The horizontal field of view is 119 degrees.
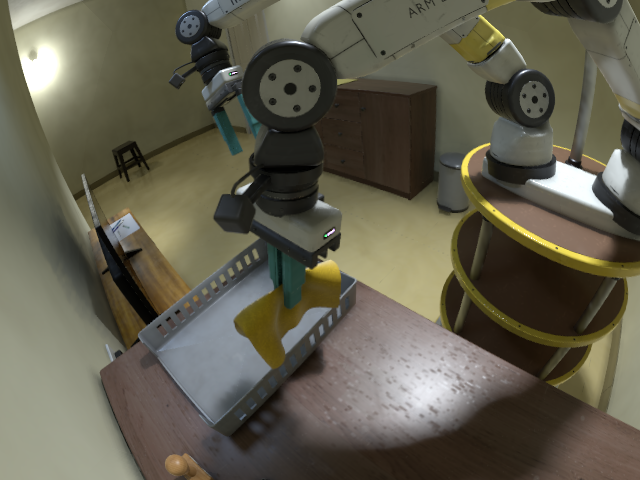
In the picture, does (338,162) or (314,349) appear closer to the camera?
(314,349)

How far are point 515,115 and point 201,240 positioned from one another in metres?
2.118

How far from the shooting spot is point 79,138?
10.466ft

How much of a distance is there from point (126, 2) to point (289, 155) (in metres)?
4.925

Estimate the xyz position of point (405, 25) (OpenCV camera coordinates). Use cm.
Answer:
(6.4, -16.1, 18.6)

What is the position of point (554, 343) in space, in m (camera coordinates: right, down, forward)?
(0.514, 0.227, 0.509)

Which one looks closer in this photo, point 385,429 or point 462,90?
point 385,429

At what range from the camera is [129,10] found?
287.2cm

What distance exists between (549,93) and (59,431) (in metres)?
0.953

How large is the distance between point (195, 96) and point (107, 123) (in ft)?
4.819

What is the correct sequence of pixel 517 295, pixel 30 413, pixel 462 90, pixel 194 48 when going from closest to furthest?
1. pixel 30 413
2. pixel 194 48
3. pixel 517 295
4. pixel 462 90

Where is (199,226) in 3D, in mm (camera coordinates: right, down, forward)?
(-960, -108, 2320)

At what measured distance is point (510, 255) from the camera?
0.725m

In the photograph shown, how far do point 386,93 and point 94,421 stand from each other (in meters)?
2.079

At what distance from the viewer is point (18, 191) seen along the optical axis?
1.783 ft

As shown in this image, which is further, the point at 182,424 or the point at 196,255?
the point at 196,255

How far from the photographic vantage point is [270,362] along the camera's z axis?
0.362 metres

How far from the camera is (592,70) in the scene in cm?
44.9

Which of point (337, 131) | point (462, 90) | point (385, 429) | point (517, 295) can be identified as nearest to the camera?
point (385, 429)

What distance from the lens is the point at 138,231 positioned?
1.526m

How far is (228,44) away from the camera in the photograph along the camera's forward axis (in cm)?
329.1

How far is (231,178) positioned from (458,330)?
8.675 feet

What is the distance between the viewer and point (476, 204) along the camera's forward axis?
1.873 feet
